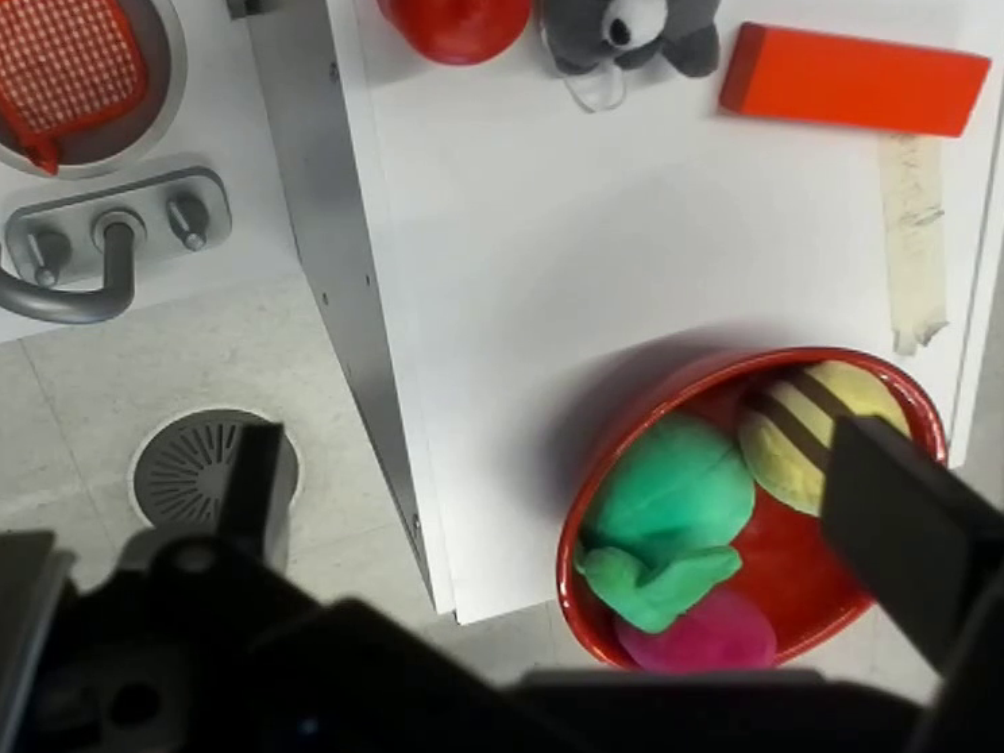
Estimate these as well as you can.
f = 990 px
If someone looks at a mirrored copy of this photo, which side, left or right, should they search for the green toy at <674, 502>?
left
With y measured downward from the top of the image, whose center has the higher y number, the green toy or the orange-red block at <811, 77>?
the green toy
